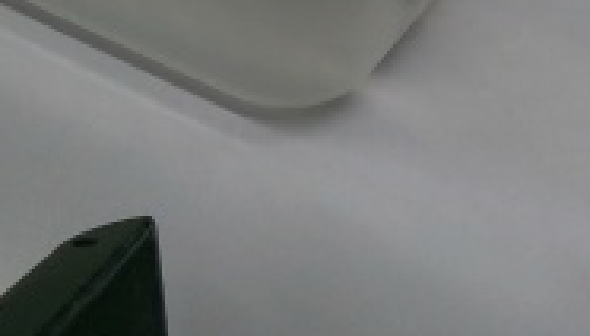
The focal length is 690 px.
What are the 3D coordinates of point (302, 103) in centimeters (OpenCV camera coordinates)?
(0.2, -1.5, 15.8)

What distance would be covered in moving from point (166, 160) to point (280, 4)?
43 mm

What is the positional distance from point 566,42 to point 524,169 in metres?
0.050

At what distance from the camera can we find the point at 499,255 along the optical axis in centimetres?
13.8

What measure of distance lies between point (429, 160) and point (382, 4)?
0.118 feet

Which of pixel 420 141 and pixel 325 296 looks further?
pixel 420 141

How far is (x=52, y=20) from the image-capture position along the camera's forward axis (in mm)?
183

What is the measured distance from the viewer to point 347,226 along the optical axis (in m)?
0.143

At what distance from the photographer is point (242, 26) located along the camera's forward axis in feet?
0.469

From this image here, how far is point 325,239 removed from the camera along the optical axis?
141mm

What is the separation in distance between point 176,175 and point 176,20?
0.033m

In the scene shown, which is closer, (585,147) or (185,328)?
(185,328)

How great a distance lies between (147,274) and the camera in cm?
8.6

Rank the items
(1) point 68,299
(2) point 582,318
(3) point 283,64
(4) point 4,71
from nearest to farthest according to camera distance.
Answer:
(1) point 68,299 < (2) point 582,318 < (3) point 283,64 < (4) point 4,71

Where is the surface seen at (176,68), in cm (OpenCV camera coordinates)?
(-2.7, -2.3, 16.6)

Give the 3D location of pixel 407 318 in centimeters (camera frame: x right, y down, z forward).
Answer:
(2.2, 2.9, 12.9)

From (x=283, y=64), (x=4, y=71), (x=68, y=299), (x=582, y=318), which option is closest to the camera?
(x=68, y=299)

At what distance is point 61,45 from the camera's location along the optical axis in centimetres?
17.7

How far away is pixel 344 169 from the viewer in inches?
6.01

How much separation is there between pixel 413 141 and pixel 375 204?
0.021m

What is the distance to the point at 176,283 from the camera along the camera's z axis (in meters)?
0.135

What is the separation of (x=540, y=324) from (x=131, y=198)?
0.087m

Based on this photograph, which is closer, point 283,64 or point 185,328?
point 185,328
